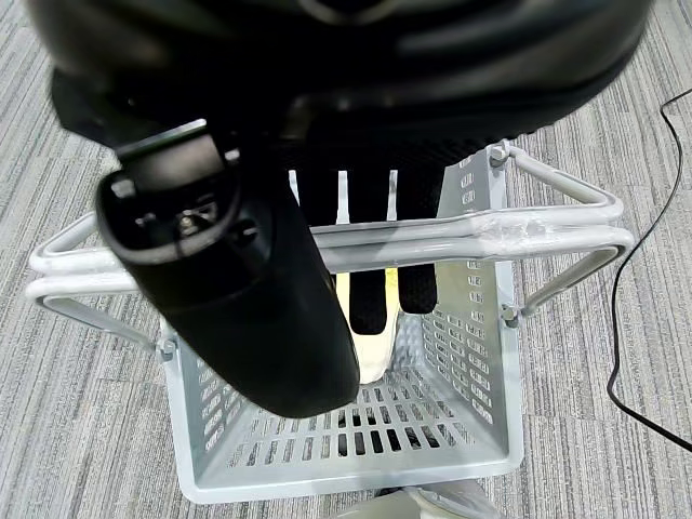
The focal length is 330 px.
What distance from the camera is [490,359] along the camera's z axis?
0.29 meters

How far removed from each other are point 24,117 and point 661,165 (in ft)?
5.31

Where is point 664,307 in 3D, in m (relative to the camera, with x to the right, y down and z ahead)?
(0.632, 0.077, 0.642)

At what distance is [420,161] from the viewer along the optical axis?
71 millimetres

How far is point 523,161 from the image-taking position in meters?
0.24

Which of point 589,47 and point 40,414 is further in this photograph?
point 40,414

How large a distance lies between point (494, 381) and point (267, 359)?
281 mm

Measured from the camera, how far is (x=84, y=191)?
78.2 cm

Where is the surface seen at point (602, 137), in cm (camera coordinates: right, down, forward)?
(61.7, -31.3, 78.1)

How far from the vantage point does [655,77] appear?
84.6 cm

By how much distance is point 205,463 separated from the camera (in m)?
0.27

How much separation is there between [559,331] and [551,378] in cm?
9.3

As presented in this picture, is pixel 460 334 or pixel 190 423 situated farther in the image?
pixel 460 334

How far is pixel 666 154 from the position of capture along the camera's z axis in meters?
0.76

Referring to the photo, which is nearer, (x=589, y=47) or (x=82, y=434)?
(x=589, y=47)

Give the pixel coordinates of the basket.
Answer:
(465,358)

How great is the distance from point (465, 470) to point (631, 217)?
73.0cm

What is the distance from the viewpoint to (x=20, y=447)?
0.59m
